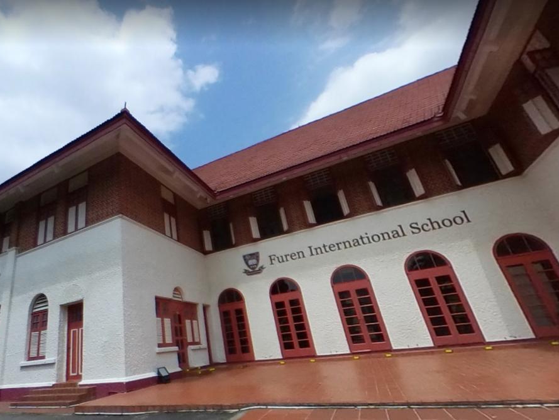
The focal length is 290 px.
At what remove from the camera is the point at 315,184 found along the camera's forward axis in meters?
9.62

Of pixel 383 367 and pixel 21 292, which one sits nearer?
pixel 383 367

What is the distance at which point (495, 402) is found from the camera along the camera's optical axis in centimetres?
320

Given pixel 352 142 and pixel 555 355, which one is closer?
pixel 555 355

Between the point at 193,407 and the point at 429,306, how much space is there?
241 inches

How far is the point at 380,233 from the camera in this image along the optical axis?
8.46 meters

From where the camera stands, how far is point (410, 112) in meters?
9.41

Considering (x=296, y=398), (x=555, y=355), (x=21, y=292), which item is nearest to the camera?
(x=296, y=398)

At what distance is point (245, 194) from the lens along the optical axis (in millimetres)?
10071

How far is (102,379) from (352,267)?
6.56m

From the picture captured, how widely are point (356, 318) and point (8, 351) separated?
29.8ft

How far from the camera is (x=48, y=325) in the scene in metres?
6.46

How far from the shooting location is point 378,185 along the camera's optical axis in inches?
357

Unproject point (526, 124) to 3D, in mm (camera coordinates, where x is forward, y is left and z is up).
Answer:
(7447, -5566, 1950)

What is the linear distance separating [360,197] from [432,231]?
6.59 ft

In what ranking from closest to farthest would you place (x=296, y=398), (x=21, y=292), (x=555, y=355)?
(x=296, y=398), (x=555, y=355), (x=21, y=292)

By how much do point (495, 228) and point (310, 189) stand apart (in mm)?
4737

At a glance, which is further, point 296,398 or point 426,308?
point 426,308

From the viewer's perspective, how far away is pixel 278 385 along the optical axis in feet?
16.0

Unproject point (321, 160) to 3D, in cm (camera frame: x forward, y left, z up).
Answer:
(870, -113, 145)

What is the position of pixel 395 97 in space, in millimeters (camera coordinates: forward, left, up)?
(11963, -4366, 4374)

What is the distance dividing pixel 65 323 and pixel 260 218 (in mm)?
6133

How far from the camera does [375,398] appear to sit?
3655 mm
